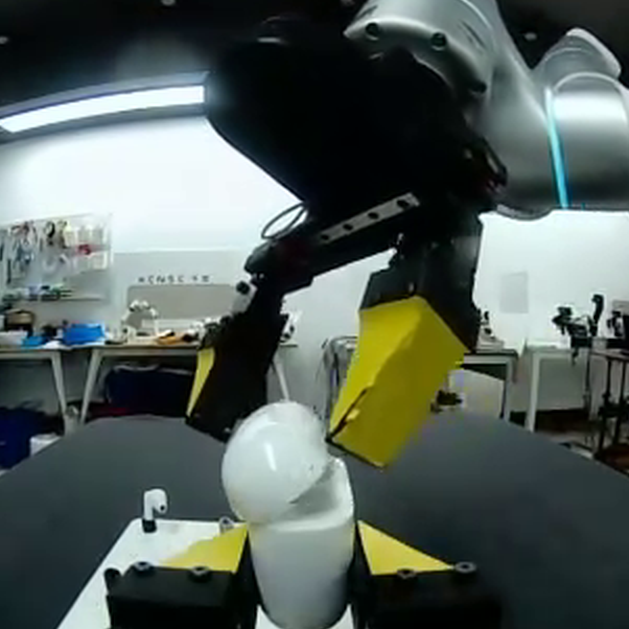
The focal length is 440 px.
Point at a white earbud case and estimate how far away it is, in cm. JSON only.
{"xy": [295, 536], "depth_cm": 9.5}
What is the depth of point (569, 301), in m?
3.148
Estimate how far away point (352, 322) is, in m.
3.094
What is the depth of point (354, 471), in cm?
46.9
